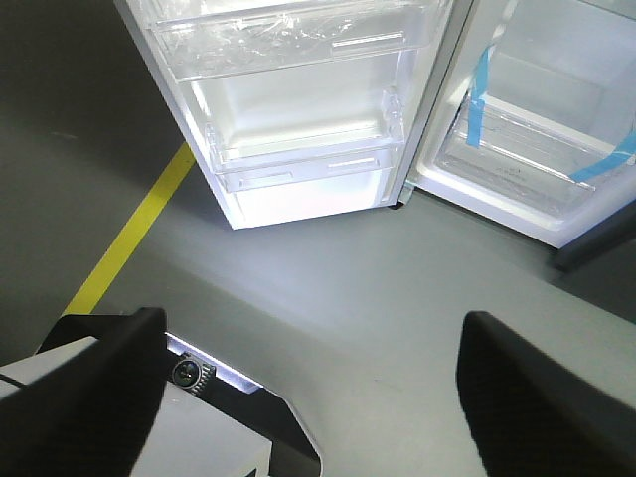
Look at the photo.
Locate the small lens and estimate the distance from the camera (inches).
(191, 374), 34 inches

